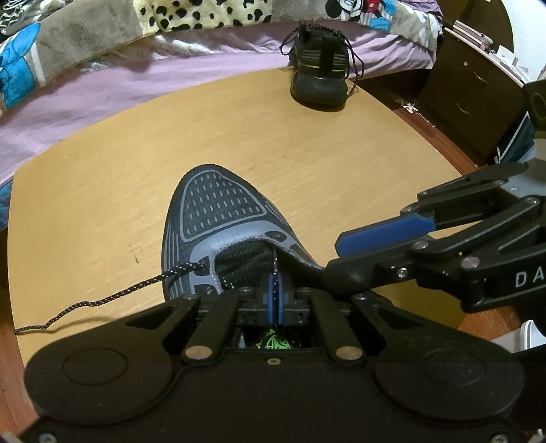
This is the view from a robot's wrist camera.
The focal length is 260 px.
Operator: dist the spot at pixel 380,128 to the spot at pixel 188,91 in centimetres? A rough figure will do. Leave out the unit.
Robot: 32
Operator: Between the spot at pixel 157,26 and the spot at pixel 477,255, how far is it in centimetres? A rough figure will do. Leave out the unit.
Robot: 51
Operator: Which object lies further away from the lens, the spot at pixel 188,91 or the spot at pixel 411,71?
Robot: spot at pixel 411,71
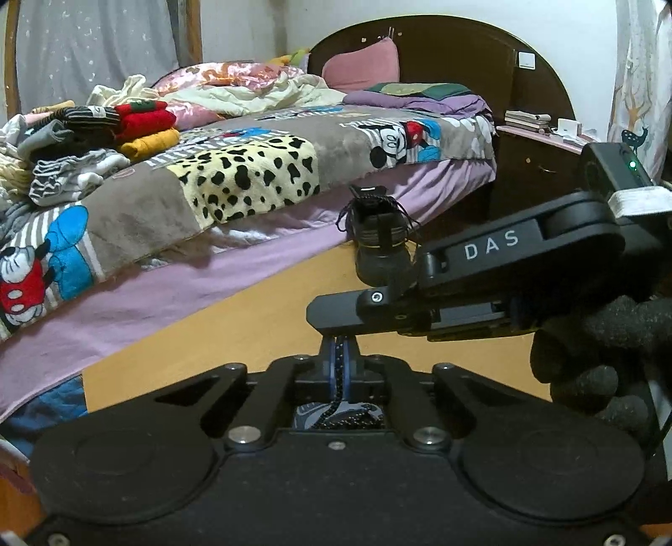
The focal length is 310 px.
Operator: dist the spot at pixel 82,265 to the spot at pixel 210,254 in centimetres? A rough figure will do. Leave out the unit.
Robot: 23
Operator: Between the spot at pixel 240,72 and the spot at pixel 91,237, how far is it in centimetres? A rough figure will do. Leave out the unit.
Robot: 136
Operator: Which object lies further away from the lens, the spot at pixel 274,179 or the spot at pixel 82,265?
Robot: spot at pixel 274,179
